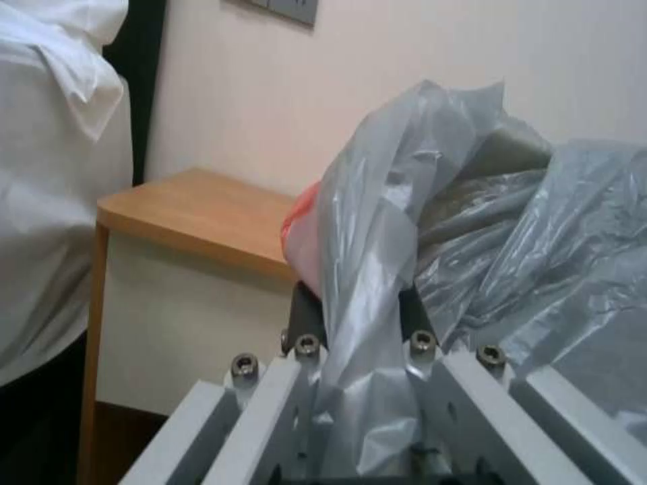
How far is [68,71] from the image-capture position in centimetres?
34.1

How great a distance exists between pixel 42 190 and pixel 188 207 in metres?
0.14

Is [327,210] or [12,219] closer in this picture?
[327,210]

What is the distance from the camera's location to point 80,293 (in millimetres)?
424

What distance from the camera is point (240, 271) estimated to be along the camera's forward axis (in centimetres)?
33.8

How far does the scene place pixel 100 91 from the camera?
37.9 centimetres

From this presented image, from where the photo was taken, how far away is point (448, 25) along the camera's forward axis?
1.973 feet

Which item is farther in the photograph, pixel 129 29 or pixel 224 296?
pixel 129 29

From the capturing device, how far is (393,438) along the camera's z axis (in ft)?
0.30

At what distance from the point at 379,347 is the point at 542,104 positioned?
0.73 metres

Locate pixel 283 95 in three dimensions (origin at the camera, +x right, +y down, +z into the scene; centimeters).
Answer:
(-7.2, -20.7, 60.0)

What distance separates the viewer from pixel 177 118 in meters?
0.59

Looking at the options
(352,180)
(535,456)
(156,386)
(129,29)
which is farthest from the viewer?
(129,29)

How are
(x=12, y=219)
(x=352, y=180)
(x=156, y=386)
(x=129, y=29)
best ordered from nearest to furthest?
(x=352, y=180) < (x=12, y=219) < (x=156, y=386) < (x=129, y=29)

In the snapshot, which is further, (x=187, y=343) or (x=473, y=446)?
(x=187, y=343)

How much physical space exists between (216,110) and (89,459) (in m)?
0.44

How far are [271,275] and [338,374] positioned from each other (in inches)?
9.42

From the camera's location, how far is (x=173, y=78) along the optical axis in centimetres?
57.6

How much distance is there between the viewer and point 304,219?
146 millimetres

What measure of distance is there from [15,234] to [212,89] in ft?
1.20

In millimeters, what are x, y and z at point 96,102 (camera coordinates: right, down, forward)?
(-263, -125, 375)

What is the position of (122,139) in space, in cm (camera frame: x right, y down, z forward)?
(-30.1, -12.0, 48.9)
